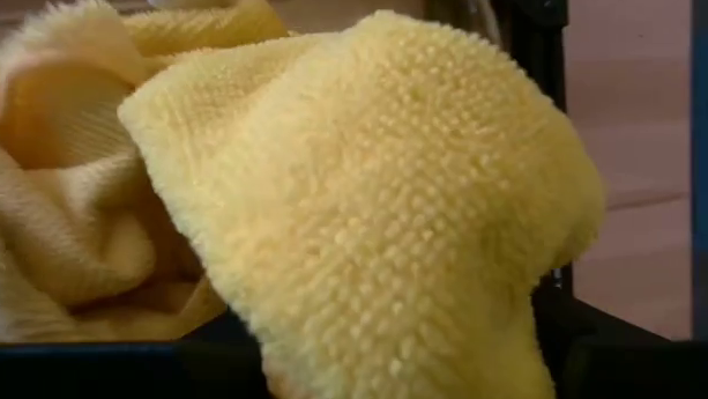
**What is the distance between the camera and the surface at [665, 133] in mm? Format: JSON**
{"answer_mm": 252}

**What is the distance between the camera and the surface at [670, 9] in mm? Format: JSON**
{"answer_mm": 245}

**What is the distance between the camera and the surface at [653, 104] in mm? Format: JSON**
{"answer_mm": 249}

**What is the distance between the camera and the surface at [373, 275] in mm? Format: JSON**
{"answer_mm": 56}

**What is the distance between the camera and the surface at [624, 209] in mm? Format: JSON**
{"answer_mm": 252}

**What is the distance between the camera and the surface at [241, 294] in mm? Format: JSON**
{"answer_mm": 61}

